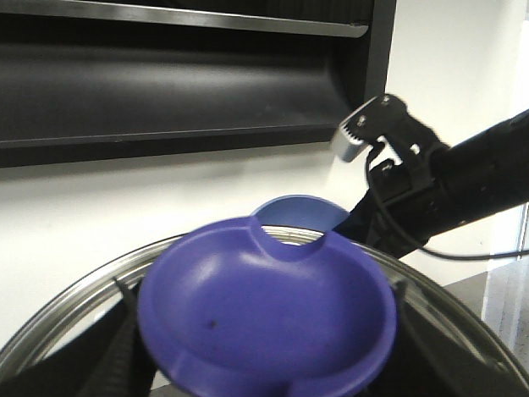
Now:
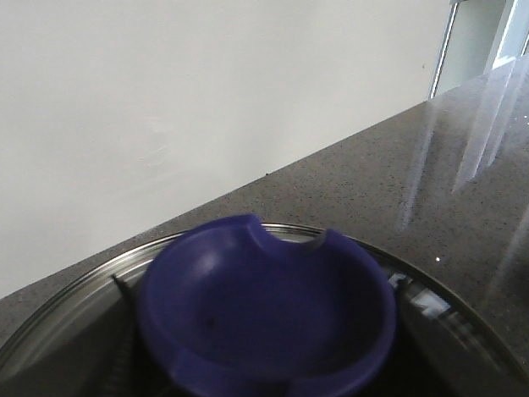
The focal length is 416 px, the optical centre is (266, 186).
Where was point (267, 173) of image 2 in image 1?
hidden
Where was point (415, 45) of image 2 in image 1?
[469, 227]
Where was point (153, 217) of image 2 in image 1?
hidden
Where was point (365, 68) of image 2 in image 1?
hidden
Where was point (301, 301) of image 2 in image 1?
moved
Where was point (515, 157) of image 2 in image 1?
out of view
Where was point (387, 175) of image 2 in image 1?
hidden
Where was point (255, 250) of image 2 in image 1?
moved
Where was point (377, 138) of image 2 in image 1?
hidden
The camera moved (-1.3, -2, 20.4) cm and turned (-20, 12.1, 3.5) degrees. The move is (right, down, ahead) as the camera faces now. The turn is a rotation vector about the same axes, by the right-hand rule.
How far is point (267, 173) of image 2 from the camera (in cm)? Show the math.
Match in image 1: hidden, so can't triangulate
Estimated depth ~ 49.8 cm
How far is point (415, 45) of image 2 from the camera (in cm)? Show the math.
Match in image 1: (469, 227)
Lens distortion: small
Without the rotation = (469, 227) rotated by (20, -12.1, -3.5) degrees = (370, 72)
Parallax in x = 370 - 415 = -45 px
Pixels from centre = 370 - 266 = 104 px
Depth = (focal length * move right - pixels from centre * move ahead) / parallax = (416 * (-1.3) - 104 * 20.4) / (-45) = (-540.8 - 2121.6) / (-45) = -2662.4 / (-45) = 59.2 cm
